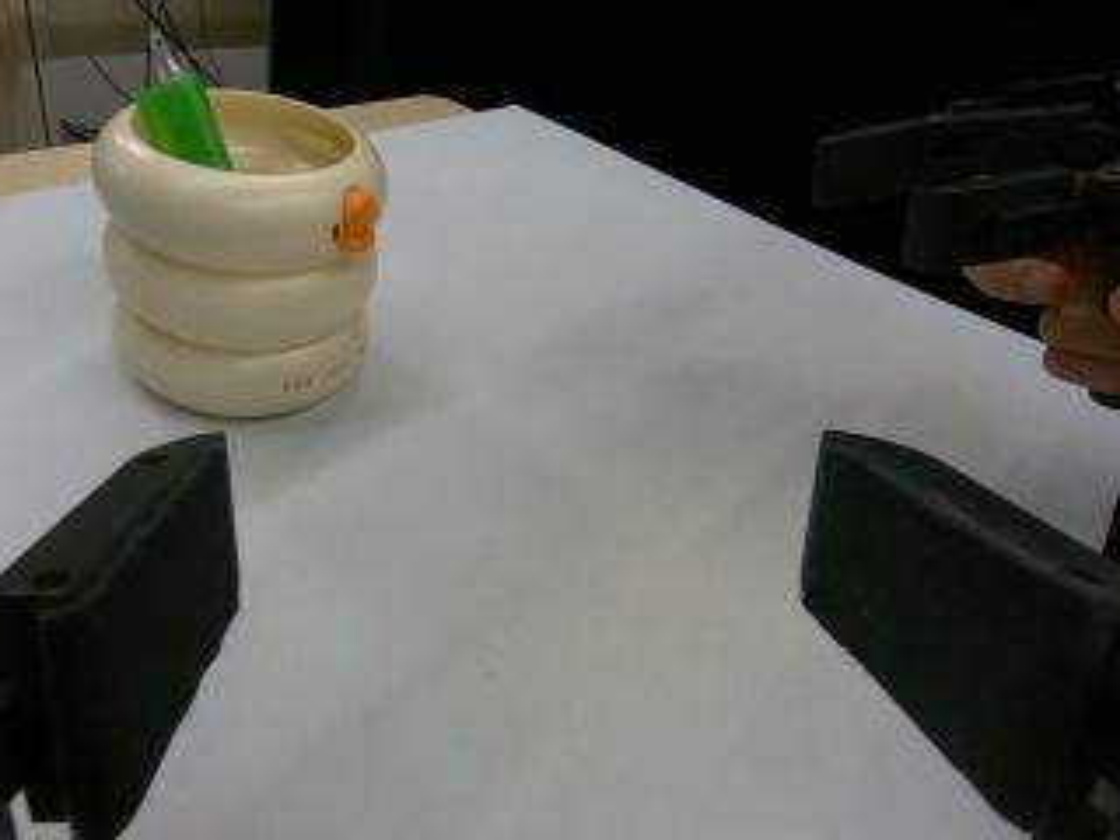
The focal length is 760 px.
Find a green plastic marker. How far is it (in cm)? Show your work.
Pixel: (176, 110)
Edge pixels: (140, 116), (206, 93)
Size in the image = √((206 - 140)² + (116 - 93)²) = 70 px
Physical size ≈ 2.4 cm
Depth = focal length × physical size / size in the image = 760 × 2.4 / 70 = 26.1 cm
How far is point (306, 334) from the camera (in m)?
0.275
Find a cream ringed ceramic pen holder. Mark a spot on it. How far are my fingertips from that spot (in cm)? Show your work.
Where the fingertips would meet: pixel (526, 470), depth ≈ 11.4 cm
Cream ringed ceramic pen holder: pixel (236, 250), depth ≈ 24.6 cm
Ahead = object depth - fingertip depth = 24.6 - 11.4 = 13.2 cm
Right of the fingertips ≈ -8.3 cm
Down from the fingertips ≈ -6.3 cm
Total distance = √(ahead² + right² + down²) = √(13.2² + (-8.3)² + (-6.3)²) = 16.8 cm
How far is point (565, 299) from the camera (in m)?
0.422
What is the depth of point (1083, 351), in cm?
27.2
